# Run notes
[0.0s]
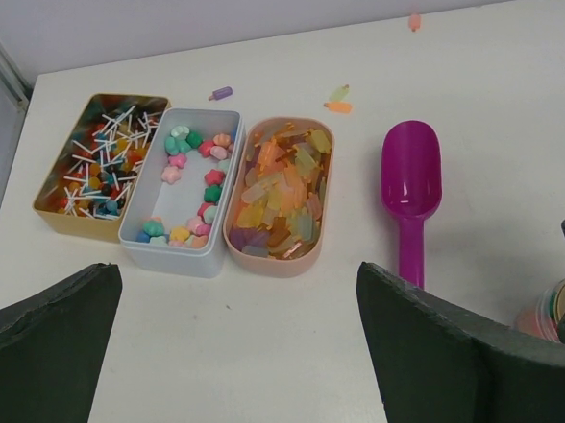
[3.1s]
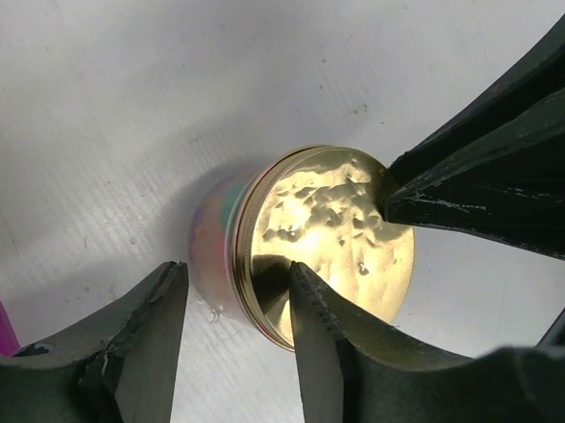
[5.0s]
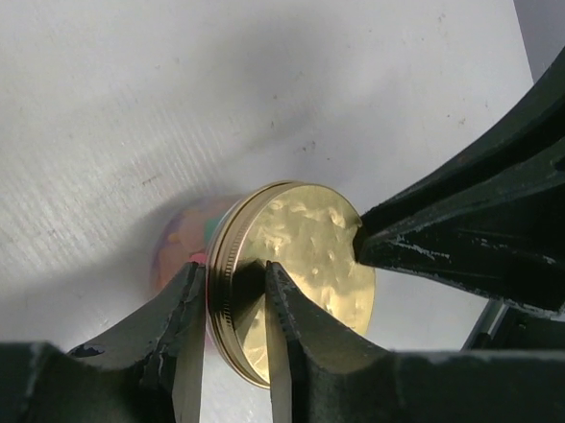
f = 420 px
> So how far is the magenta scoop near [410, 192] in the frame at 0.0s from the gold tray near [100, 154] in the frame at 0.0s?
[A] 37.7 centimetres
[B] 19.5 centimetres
[A]
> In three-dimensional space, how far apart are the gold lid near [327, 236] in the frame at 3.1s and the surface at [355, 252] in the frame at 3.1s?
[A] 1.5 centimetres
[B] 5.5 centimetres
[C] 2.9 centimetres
[A]
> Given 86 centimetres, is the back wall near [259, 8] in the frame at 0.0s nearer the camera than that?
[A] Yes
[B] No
[A]
